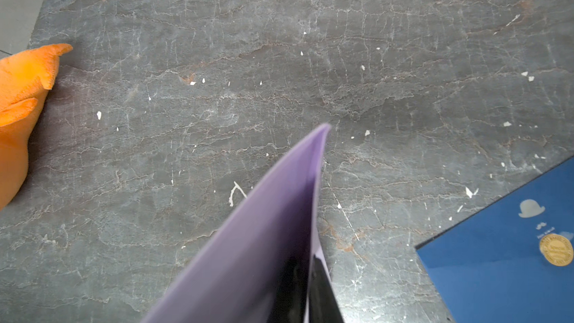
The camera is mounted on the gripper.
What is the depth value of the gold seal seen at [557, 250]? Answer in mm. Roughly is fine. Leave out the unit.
208
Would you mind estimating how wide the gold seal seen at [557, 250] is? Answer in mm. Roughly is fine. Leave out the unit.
26
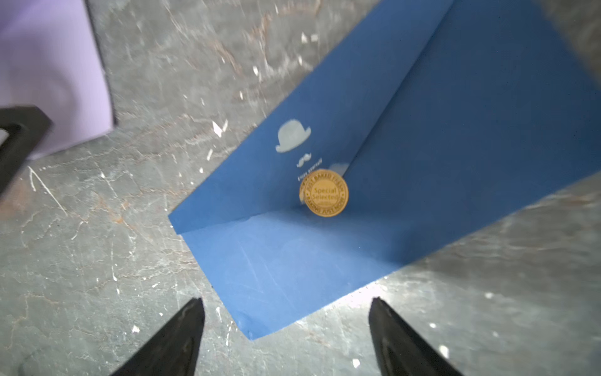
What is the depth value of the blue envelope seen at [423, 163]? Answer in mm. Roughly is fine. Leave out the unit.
102
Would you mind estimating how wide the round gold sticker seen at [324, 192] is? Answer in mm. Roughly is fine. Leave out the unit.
27
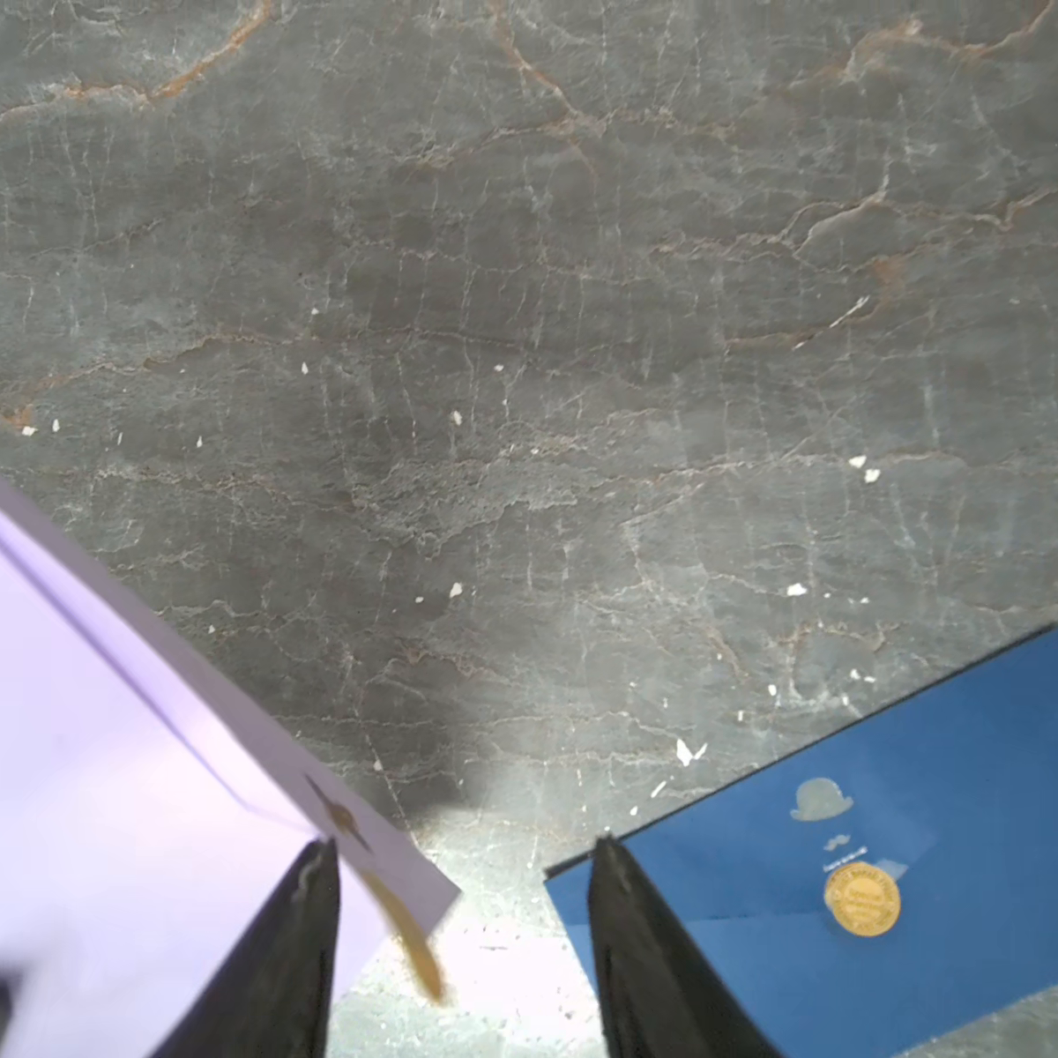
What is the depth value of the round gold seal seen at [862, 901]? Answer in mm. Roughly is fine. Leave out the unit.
229
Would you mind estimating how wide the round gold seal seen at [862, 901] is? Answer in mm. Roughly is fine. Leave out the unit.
26
